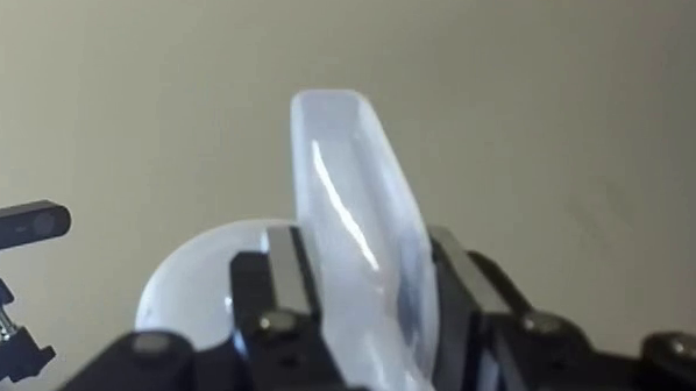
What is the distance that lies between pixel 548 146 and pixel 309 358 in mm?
1257

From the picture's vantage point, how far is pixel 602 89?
1.318 m

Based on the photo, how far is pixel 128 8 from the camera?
1.267 metres

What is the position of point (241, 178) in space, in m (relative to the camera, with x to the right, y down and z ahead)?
(-0.170, -0.027, 1.350)

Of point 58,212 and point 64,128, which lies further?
point 64,128

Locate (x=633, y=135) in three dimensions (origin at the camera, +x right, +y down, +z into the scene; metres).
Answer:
(0.407, -0.088, 1.339)

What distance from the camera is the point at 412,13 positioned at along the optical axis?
1279 mm

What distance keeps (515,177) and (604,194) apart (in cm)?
13.2

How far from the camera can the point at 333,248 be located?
17.7cm

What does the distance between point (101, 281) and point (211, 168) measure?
0.276 m

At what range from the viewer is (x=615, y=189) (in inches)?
53.47

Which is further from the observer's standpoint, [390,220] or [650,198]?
[650,198]

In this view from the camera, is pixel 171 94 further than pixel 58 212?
Yes

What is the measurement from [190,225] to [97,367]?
4.197ft

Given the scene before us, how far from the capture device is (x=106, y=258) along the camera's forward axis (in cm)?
138.3

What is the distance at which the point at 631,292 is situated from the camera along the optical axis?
140.0 centimetres

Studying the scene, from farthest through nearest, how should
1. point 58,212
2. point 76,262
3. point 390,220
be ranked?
1. point 76,262
2. point 58,212
3. point 390,220

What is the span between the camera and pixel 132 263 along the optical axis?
4.555ft

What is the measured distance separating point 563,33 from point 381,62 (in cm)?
25.8

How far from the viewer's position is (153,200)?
1.355m

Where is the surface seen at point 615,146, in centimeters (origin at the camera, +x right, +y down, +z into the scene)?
(38.3, -7.3, 134.2)

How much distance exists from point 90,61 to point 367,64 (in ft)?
1.400

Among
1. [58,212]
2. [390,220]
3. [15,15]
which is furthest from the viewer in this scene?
[15,15]
